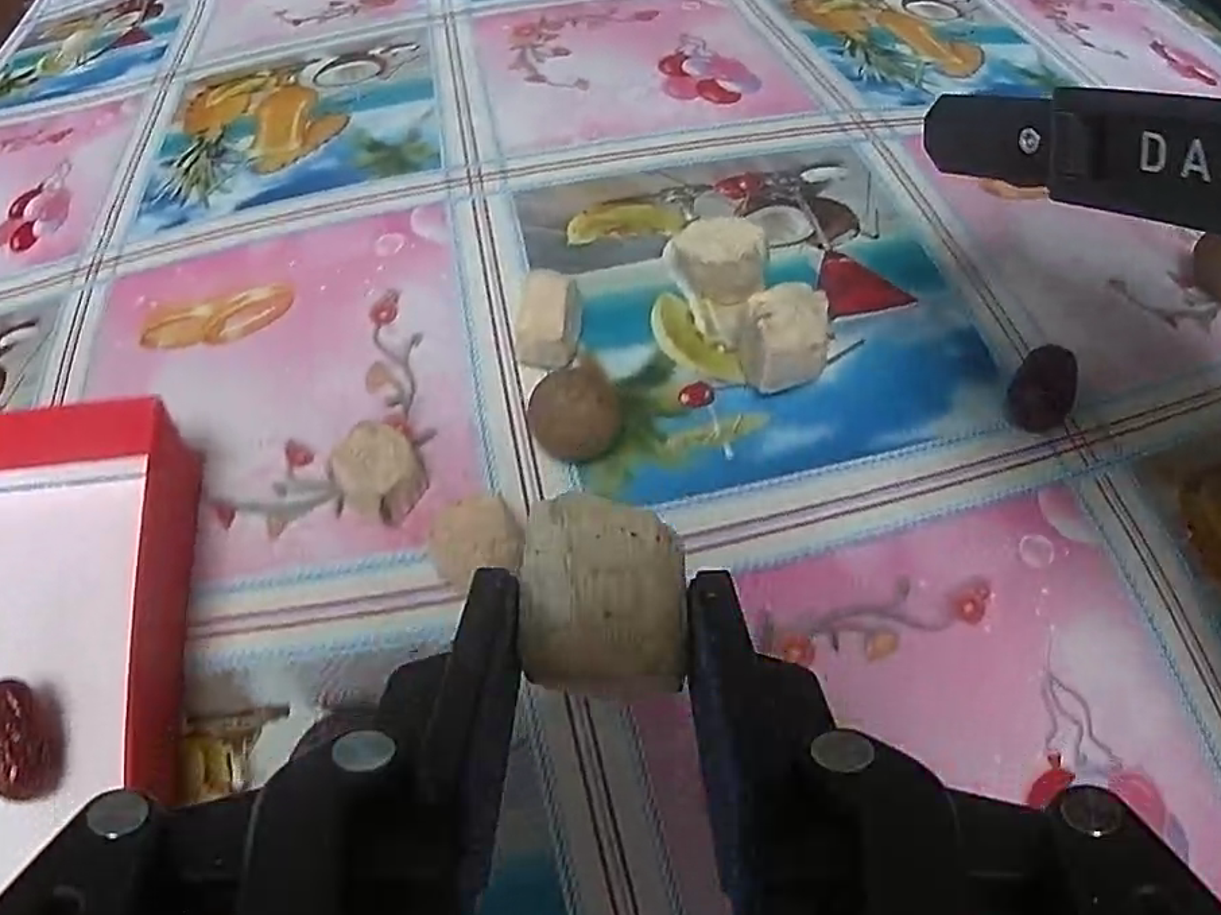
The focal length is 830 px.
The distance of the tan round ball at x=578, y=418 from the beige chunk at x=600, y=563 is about 3.2 inches.
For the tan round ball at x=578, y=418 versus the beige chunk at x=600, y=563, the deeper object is the tan round ball.
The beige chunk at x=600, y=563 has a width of 0.9 inches.
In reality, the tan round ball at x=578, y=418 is 0.9 inches wide.
